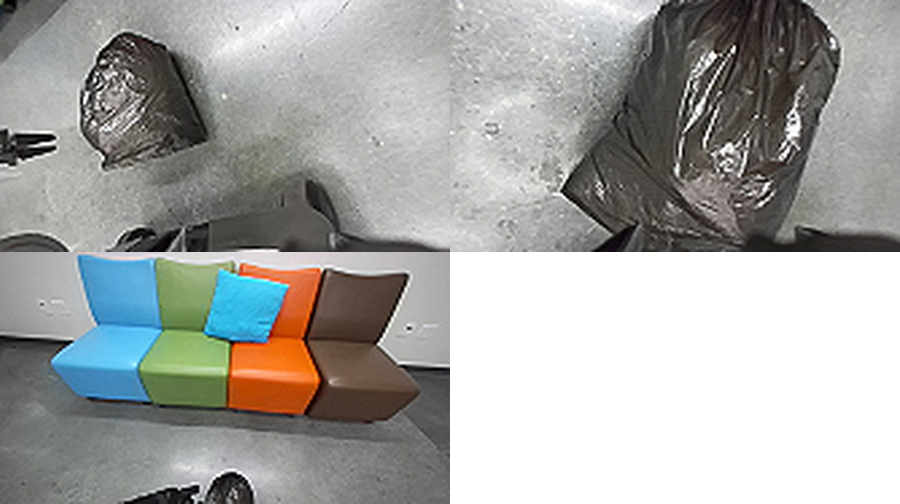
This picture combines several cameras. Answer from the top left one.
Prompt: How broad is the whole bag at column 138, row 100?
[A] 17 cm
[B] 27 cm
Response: B

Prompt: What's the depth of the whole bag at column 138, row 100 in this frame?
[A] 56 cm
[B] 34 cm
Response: A

